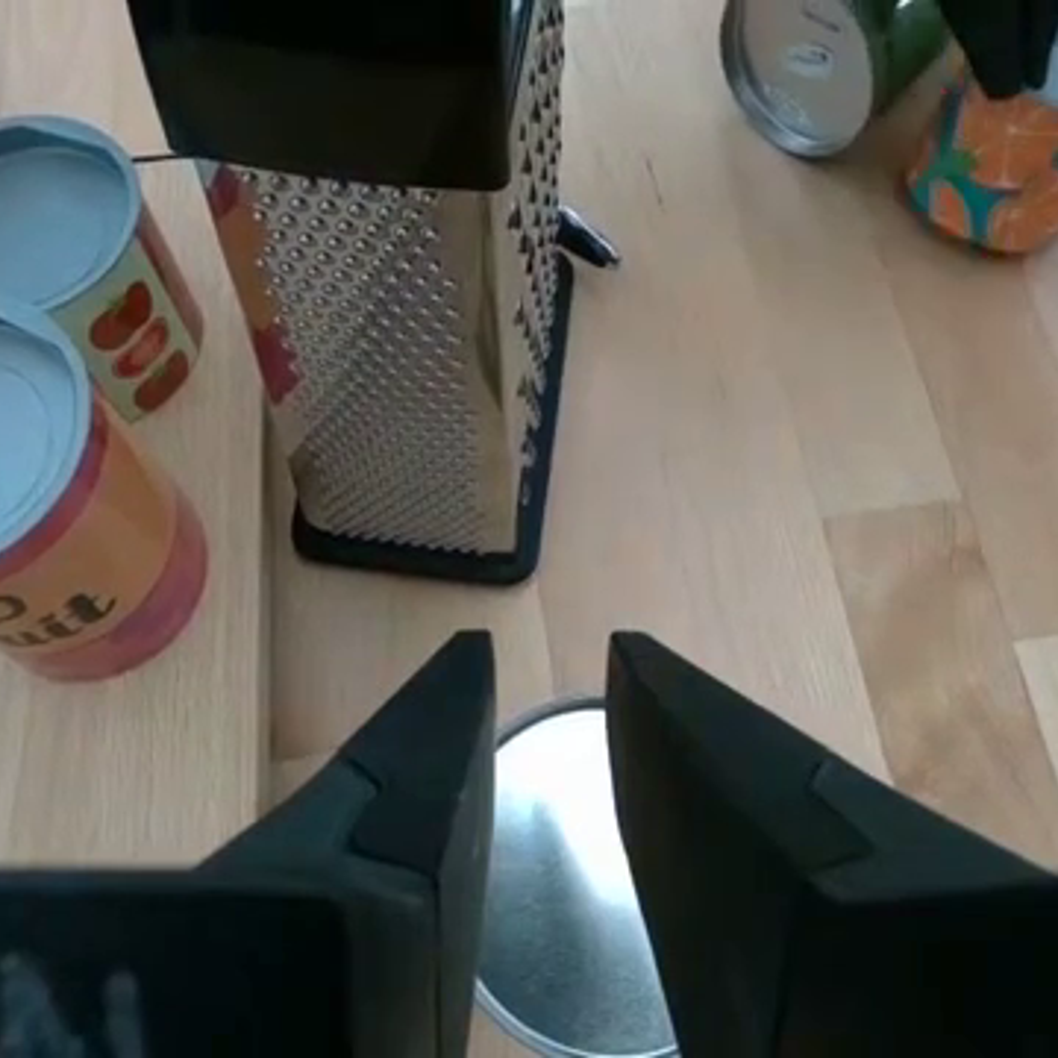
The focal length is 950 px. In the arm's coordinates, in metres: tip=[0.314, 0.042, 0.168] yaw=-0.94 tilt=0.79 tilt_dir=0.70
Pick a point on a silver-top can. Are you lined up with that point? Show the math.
Silver-top can: pixel (565, 886)
Spot straight below the gripper: (551, 796)
Error right in the picture ≈ 0.002 m
Error up in the picture ≈ -0.016 m
Picture right, in the arm's axes = (cos(yaw), sin(yaw)) = (cos(-0.94), sin(-0.94)) = (0.590, -0.808)
Picture up, in the arm's axes = (-sin(yaw), cos(yaw)) = (0.808, 0.590)
Move = error right × picture right + error up × picture up = 0.002 × (0.590, -0.808) + (-0.016) × (0.808, 0.590) = (-0.012, -0.011) m
New position = tip + move = (0.314, 0.042) + (-0.012, -0.011) = (0.302, 0.031) m
Distance to move = √((-0.012)² + (-0.011)²) = 0.016 m
Lined up (within 0.02 m)? 0.016 < 0.02, so yes
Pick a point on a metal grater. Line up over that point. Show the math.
Metal grater: pixel (415, 327)
Spot straight below the gripper: (551, 796)
Error right in the picture ≈ -0.025 m
Error up in the picture ≈ 0.085 m
Picture right, in the arm's axes = (cos(yaw), sin(yaw)) = (cos(-0.94), sin(-0.94)) = (0.590, -0.808)
Picture up, in the arm's axes = (-sin(yaw), cos(yaw)) = (0.808, 0.590)
Move = error right × picture right + error up × picture up = -0.025 × (0.590, -0.808) + 0.085 × (0.808, 0.590) = (0.054, 0.070) m
New position = tip + move = (0.314, 0.042) + (0.054, 0.070) = (0.368, 0.112) m
Distance to move = √(0.054² + 0.070²) = 0.088 m
Lined up already (within 0.02 m)? 0.088 ≥ 0.02, so no
